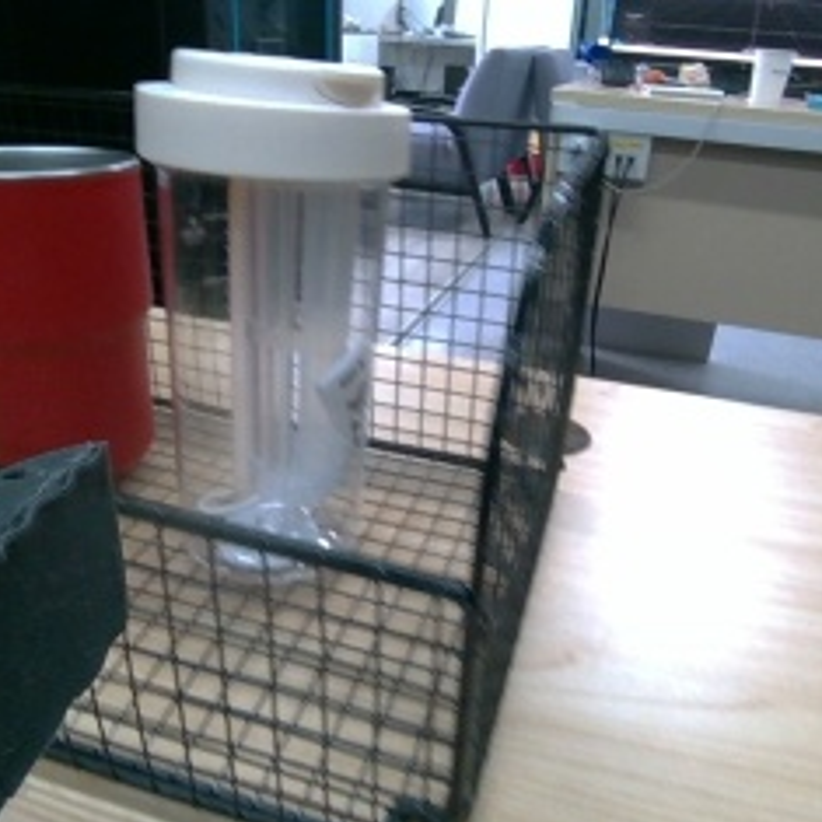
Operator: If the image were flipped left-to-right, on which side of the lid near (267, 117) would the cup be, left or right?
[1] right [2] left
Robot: 1
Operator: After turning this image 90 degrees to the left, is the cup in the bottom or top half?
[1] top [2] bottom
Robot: 2
